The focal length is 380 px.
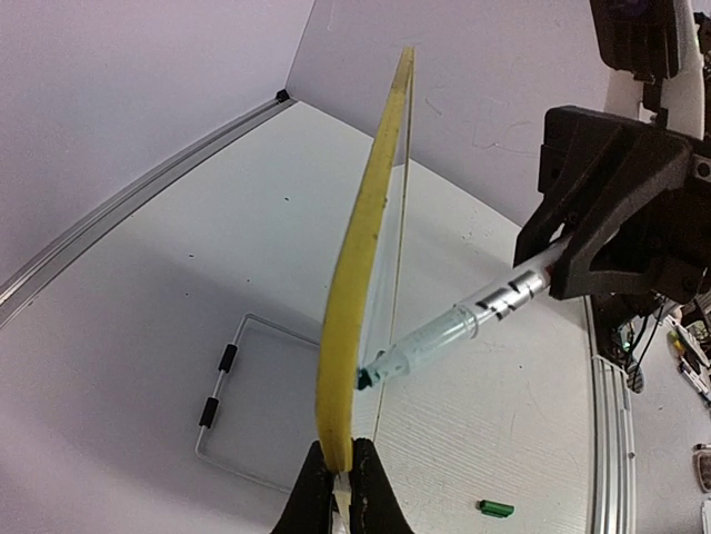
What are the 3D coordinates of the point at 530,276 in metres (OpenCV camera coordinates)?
(0.052, 0.005, 0.098)

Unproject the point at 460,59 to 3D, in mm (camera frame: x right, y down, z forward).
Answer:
(211, -370, 609)

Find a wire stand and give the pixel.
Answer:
(239, 401)

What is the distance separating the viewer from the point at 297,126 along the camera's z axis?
0.668 metres

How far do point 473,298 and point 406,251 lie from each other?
45.2 centimetres

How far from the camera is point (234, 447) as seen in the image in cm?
29.3

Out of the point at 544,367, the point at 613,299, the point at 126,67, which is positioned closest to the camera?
the point at 126,67

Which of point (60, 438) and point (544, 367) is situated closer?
point (60, 438)

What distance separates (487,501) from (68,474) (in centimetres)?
39.6

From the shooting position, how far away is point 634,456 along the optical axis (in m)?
0.415

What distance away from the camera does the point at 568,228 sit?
0.119 metres

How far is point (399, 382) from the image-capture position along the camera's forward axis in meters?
0.396

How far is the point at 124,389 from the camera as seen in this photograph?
286 mm

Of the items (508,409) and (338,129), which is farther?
(338,129)

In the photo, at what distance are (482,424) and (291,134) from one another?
545 millimetres

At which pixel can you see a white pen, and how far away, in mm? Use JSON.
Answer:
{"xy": [472, 325], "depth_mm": 89}

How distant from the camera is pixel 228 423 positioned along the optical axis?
305 mm

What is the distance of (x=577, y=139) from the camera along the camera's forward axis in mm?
127

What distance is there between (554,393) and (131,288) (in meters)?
0.558
